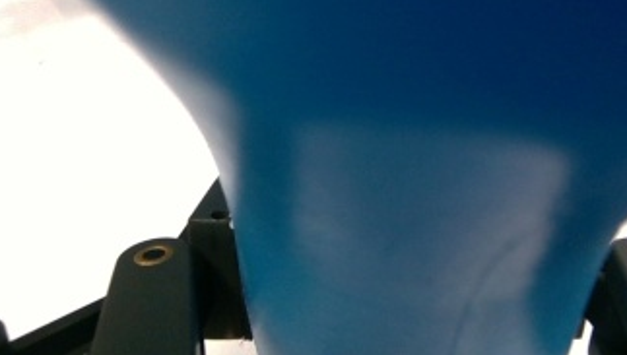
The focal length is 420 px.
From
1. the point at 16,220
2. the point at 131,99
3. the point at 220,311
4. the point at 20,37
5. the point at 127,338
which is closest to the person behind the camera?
the point at 127,338

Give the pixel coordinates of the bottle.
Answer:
(412, 117)

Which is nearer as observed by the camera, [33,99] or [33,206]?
[33,206]

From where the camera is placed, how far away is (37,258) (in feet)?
0.634

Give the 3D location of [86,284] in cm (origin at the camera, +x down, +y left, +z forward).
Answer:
(4.3, 9.2, 18.0)

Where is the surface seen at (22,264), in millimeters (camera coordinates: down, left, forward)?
(38, 126, 192)

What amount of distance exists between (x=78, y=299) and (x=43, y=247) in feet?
0.128

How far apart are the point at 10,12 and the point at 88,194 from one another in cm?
29.4

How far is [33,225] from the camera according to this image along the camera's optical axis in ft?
0.680

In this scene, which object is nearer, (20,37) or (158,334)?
(158,334)

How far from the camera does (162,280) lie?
6.9 cm

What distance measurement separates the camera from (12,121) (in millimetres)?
269

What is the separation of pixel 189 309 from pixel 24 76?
320 mm

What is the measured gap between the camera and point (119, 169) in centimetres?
22.5

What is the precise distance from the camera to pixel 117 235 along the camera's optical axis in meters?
0.195

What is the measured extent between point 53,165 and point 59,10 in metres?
0.227

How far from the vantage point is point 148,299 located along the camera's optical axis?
0.065 meters

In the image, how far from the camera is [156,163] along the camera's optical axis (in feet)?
0.737
